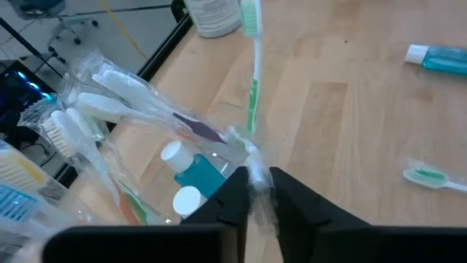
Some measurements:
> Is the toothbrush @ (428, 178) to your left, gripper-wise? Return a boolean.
false
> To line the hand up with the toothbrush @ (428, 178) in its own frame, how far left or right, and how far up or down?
right 17.4 centimeters, down 6.1 centimeters
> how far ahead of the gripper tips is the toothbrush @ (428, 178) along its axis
about 9.9 centimeters
